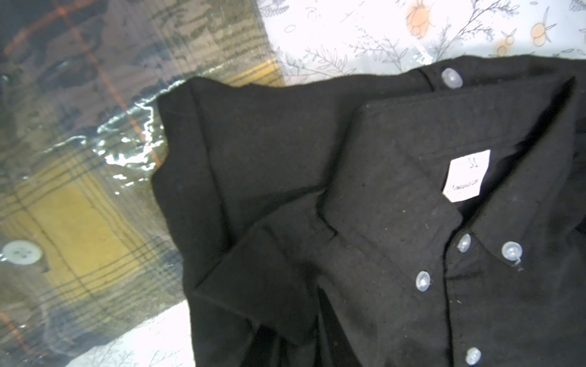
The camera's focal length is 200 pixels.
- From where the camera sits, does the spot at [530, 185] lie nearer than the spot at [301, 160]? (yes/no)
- No.
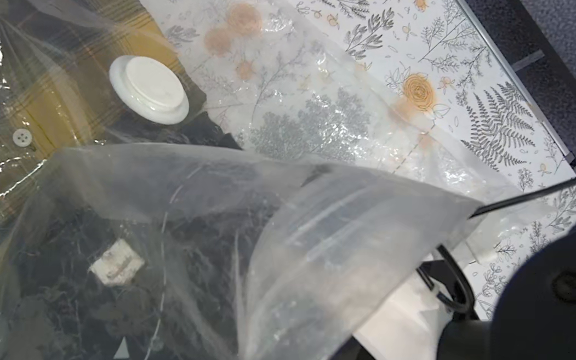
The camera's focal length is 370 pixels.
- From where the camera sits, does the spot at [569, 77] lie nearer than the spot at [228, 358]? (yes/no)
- No.
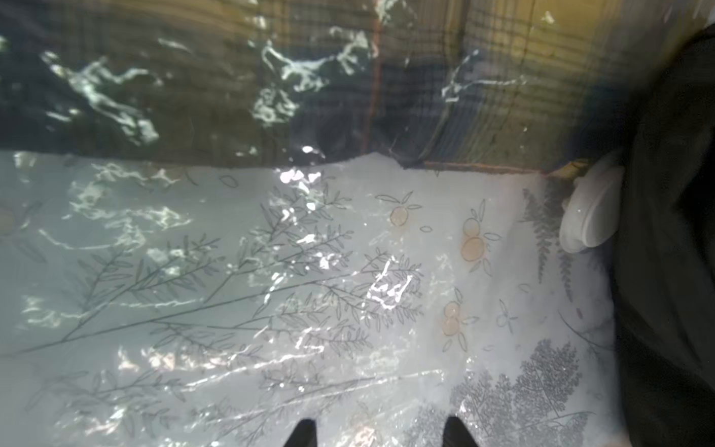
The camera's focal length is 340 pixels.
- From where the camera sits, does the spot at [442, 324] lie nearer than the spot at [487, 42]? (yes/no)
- No.
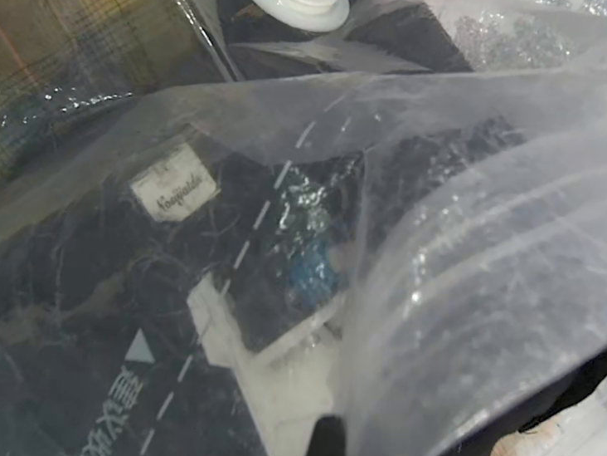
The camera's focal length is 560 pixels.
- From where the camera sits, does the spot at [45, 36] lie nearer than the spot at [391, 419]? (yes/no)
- No.
